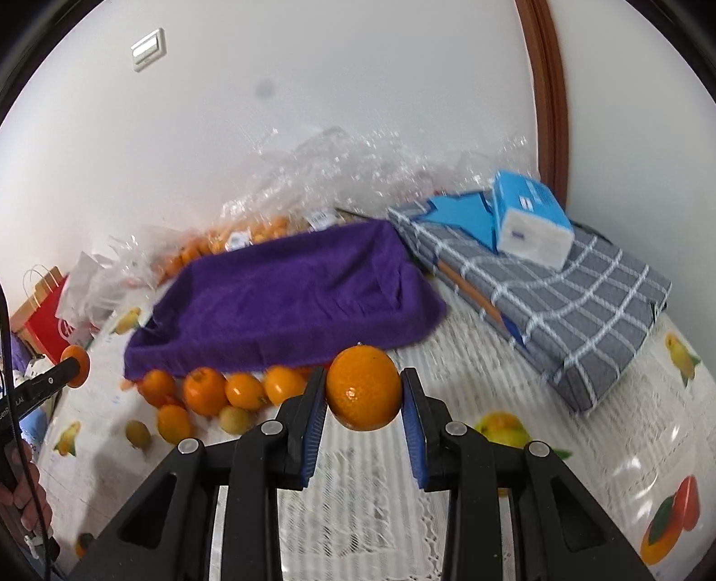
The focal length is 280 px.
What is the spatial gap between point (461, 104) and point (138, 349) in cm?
65.4

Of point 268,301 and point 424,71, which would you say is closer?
point 268,301

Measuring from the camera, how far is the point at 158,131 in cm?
41.4

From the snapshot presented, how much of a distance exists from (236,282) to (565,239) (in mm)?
431

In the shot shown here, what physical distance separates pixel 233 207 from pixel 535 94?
679mm

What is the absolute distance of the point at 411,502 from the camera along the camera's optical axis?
5.12 inches

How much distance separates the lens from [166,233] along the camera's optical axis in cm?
42.6

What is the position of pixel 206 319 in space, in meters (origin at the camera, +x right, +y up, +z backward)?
(-0.193, -0.035, -0.319)

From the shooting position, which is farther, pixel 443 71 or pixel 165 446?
pixel 443 71

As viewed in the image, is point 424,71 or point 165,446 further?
point 424,71

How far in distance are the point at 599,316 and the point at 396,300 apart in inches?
8.01

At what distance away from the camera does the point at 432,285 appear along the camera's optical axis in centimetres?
30.5

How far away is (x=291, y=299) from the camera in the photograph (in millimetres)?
319

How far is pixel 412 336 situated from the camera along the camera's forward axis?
0.229 metres

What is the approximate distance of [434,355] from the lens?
225 millimetres

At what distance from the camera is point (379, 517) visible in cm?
12.5

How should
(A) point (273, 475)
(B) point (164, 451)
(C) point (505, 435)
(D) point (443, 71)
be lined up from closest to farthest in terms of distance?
(A) point (273, 475) < (C) point (505, 435) < (B) point (164, 451) < (D) point (443, 71)

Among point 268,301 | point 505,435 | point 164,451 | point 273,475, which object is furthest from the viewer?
point 268,301

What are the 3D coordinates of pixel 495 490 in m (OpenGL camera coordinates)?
(0.033, -0.048, -0.049)

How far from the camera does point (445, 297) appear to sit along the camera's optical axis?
0.284 meters

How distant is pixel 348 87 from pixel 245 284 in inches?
15.61

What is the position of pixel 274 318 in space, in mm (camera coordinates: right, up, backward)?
(-91, -30, -296)

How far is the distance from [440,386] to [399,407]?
0.358 feet
